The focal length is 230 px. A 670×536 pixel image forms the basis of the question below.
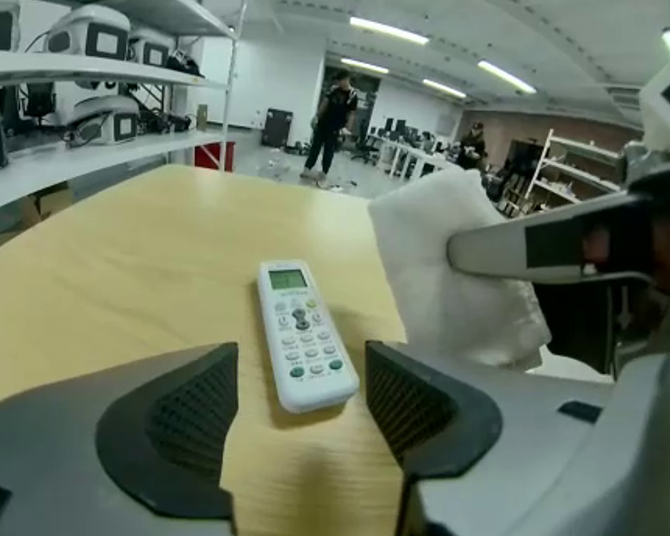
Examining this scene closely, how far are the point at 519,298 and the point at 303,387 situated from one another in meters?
0.133

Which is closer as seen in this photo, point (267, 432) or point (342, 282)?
point (267, 432)

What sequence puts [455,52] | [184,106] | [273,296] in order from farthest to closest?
[455,52]
[184,106]
[273,296]

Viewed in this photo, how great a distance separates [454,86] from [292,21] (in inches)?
155.75

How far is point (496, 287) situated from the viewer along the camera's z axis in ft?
0.423

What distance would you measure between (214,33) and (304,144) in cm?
372.5

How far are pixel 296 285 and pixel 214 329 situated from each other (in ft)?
0.239

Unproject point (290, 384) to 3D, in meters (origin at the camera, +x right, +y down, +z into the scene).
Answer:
(-0.023, 0.066, 0.127)

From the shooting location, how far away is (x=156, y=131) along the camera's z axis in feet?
3.751

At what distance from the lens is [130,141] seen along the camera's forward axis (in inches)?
33.39

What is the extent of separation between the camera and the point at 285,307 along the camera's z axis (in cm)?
17.0

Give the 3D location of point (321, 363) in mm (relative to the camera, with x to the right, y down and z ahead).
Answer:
(-7, 58, 139)

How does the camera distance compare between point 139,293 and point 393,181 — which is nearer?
point 139,293

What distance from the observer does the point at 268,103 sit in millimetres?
4106

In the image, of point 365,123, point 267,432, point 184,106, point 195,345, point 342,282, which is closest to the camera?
point 267,432

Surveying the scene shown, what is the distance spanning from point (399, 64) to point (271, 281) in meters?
6.315

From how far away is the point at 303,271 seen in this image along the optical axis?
20.8 centimetres

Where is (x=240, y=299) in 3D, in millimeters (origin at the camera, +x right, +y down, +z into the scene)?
(-79, 29, 190)

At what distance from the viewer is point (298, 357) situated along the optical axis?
0.140m

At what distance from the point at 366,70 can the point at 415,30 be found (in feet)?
7.129

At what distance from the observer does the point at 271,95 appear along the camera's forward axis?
401.7 cm

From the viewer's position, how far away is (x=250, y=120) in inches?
167.96

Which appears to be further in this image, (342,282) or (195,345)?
(342,282)
